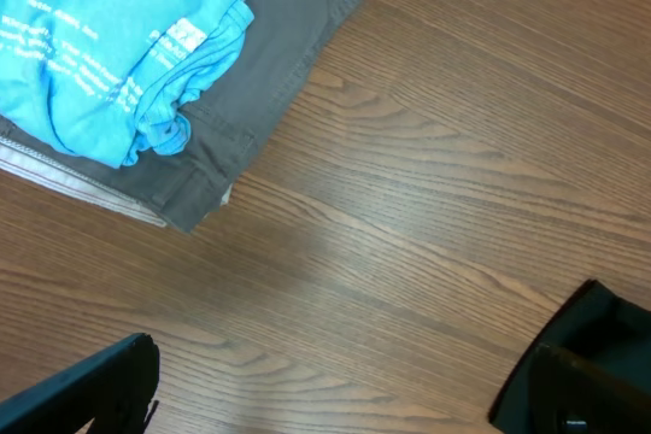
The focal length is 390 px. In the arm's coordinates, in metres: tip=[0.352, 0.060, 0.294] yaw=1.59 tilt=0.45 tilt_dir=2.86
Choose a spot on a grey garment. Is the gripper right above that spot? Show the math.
Grey garment: at (177, 185)
Spot straight below the gripper: (302, 244)
Error right in the picture ≈ -0.098 m
Error up in the picture ≈ 0.053 m
Picture right, in the arm's axes = (cos(yaw), sin(yaw)) = (cos(1.59), sin(1.59)) = (-0.019, 1.000)
Picture up, in the arm's axes = (-sin(yaw), cos(yaw)) = (-1.000, -0.019)
Move = error right · picture right + error up · picture up = -0.098 · (-0.019, 1.000) + 0.053 · (-1.000, -0.019) = (-0.051, -0.099) m
Target = tip + move = (0.352, 0.060) + (-0.051, -0.099) = (0.301, -0.039) m
Length of the move = √((-0.051)² + (-0.099)²) = 0.111 m
Lined up (within 0.02 m)? 0.111 ≥ 0.02, so no
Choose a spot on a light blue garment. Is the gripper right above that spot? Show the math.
Light blue garment: at (86, 68)
Spot straight below the gripper: (302, 244)
Error right in the picture ≈ -0.156 m
Error up in the picture ≈ 0.135 m
Picture right, in the arm's axes = (cos(yaw), sin(yaw)) = (cos(1.59), sin(1.59)) = (-0.019, 1.000)
Picture up, in the arm's axes = (-sin(yaw), cos(yaw)) = (-1.000, -0.019)
Move = error right · picture right + error up · picture up = -0.156 · (-0.019, 1.000) + 0.135 · (-1.000, -0.019) = (-0.132, -0.159) m
Target = tip + move = (0.352, 0.060) + (-0.132, -0.159) = (0.220, -0.099) m
Length of the move = √((-0.132)² + (-0.159)²) = 0.207 m
Lined up (within 0.02 m)? 0.207 ≥ 0.02, so no
